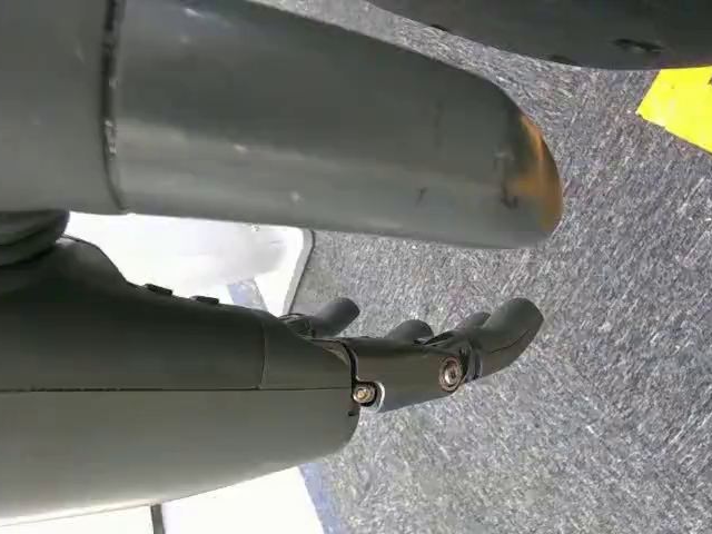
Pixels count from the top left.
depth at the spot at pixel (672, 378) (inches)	16.5
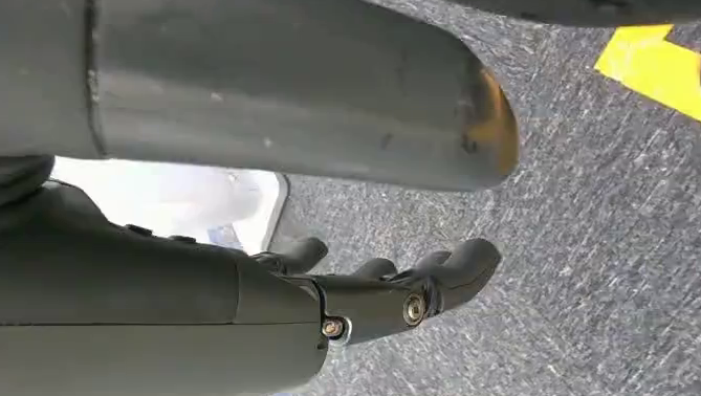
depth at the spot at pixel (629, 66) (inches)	17.3
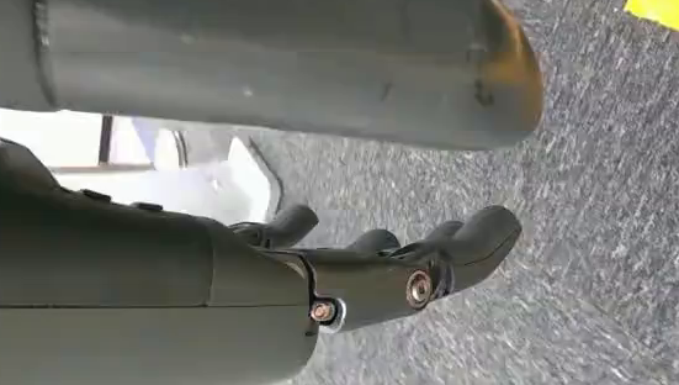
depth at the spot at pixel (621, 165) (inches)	18.5
